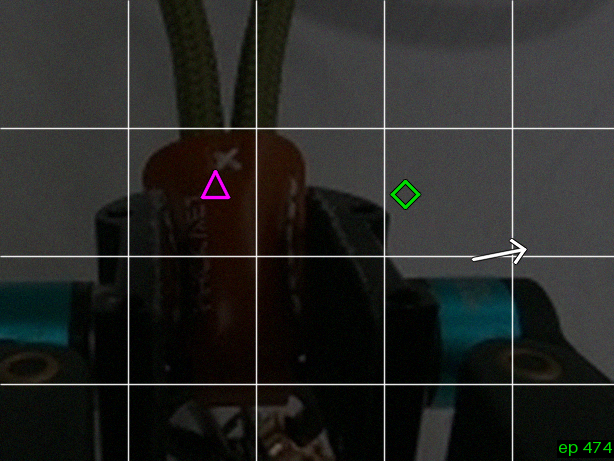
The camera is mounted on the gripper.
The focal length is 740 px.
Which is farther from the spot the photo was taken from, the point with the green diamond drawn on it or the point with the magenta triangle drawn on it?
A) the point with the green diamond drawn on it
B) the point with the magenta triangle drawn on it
A
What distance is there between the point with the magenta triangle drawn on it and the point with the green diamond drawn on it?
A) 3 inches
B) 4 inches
A
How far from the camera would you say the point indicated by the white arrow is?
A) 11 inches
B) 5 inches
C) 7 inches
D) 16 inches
C
